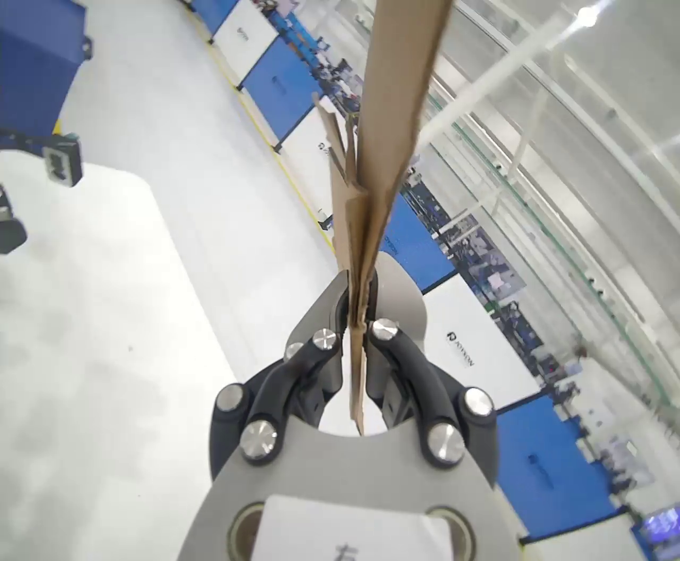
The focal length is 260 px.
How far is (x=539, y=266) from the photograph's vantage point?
4.413 metres

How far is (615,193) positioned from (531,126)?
1615 mm

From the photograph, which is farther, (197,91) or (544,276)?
(544,276)

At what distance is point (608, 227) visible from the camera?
3910 millimetres

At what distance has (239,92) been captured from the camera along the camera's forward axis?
415.6 cm

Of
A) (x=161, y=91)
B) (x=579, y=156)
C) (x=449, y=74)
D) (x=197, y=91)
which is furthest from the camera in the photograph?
(x=449, y=74)

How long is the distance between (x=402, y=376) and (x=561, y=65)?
517.0cm

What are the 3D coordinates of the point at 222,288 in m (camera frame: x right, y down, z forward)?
(-0.847, 0.145, 1.668)

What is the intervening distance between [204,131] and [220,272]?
6.368ft

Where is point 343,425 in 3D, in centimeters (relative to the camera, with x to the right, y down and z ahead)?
(-3.8, 112.0, 175.1)

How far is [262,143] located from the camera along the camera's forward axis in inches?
152.16

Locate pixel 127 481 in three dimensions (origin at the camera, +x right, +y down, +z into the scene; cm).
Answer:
(-35.5, 34.0, 34.9)

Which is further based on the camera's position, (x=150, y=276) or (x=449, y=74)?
(x=449, y=74)

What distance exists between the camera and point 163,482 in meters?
0.384

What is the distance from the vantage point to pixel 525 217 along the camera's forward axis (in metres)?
4.465

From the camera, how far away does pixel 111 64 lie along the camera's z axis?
201.2 cm

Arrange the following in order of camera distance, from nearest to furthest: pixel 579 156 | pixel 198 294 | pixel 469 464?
pixel 469 464
pixel 198 294
pixel 579 156

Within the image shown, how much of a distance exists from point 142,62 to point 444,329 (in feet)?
14.553

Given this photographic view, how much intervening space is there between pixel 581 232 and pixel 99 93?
249.22 inches

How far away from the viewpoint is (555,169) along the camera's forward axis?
13.481 ft

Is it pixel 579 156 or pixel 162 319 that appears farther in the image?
pixel 579 156

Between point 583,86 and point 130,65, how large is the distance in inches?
214.48

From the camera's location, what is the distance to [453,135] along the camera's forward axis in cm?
473.2
